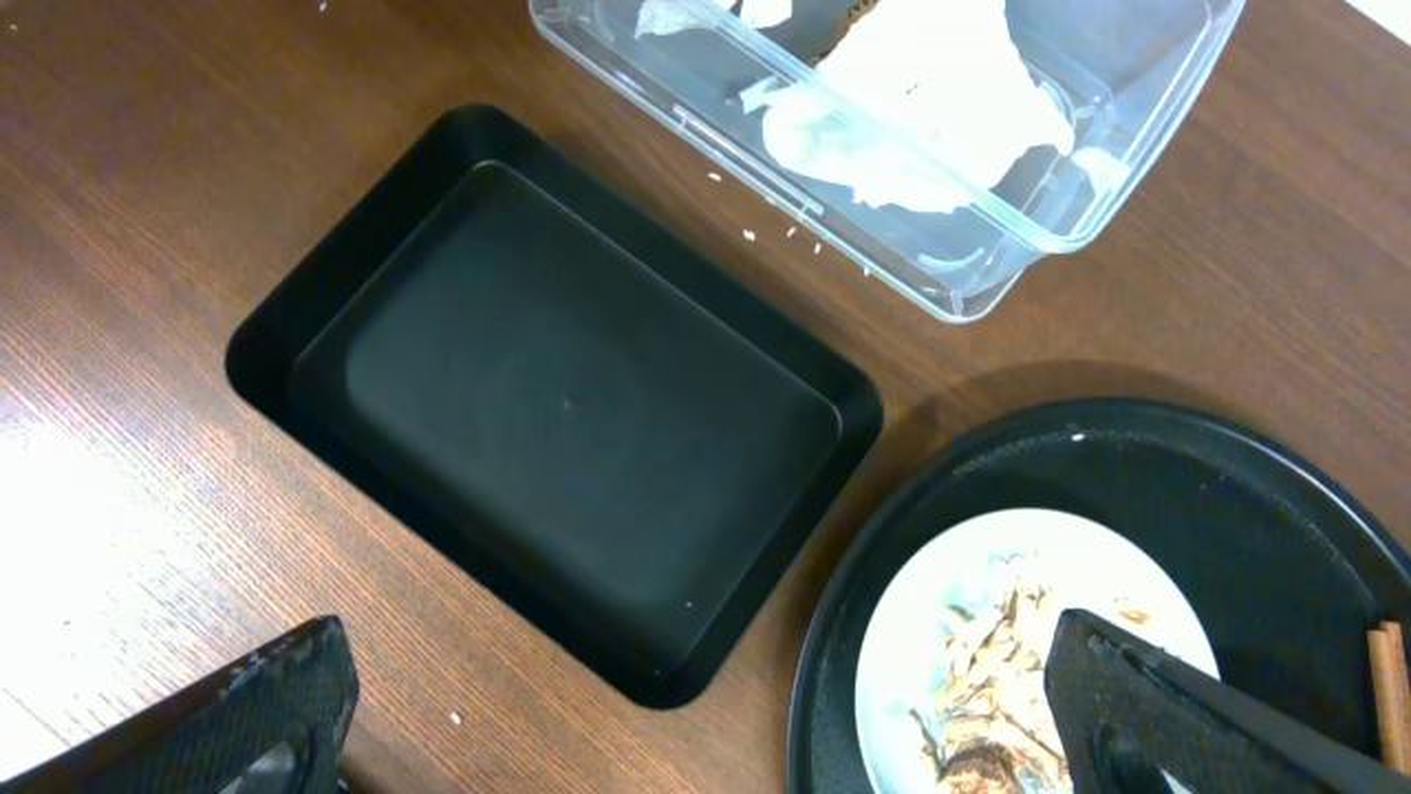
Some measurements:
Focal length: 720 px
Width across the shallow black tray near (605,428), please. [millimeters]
278 mm
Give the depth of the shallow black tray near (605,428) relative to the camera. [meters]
0.374 m
